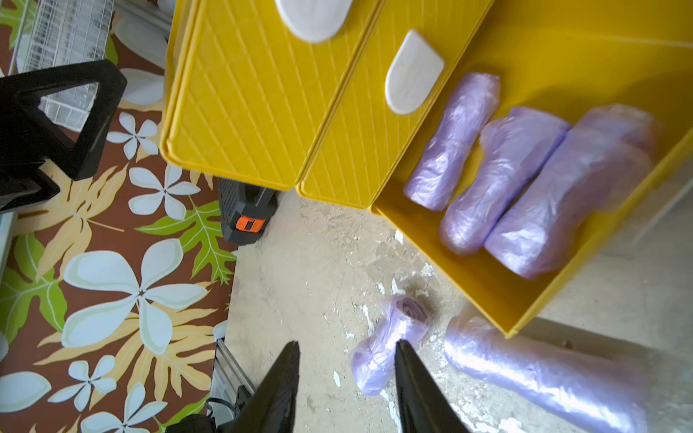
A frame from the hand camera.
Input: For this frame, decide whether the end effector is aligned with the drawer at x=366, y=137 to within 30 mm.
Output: No.
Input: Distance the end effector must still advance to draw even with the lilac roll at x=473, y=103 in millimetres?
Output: About 151 mm.
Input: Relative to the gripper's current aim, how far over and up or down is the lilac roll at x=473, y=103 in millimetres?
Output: 101 mm to the right / 76 mm up.
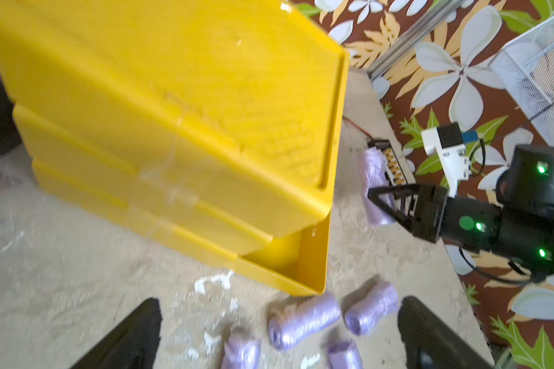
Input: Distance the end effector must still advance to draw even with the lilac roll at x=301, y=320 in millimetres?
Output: About 155 mm.
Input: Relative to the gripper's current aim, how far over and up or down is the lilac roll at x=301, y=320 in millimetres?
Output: 22 mm to the right / 233 mm down.
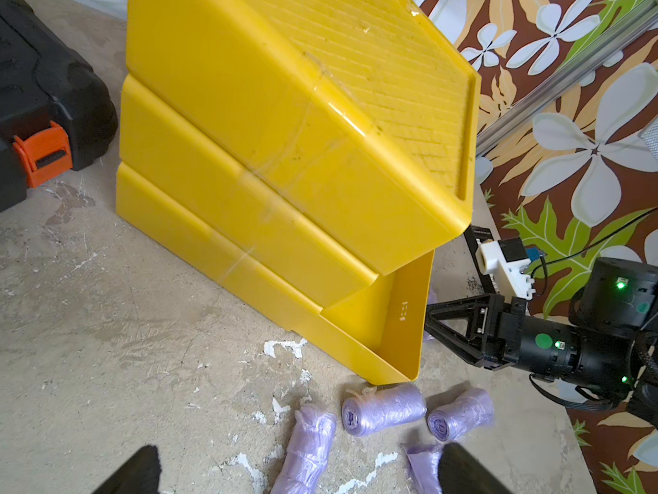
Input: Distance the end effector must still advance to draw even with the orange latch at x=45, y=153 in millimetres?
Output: About 198 mm.
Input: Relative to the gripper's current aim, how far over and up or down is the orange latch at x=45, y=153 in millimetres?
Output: 198 mm to the left / 59 mm up.
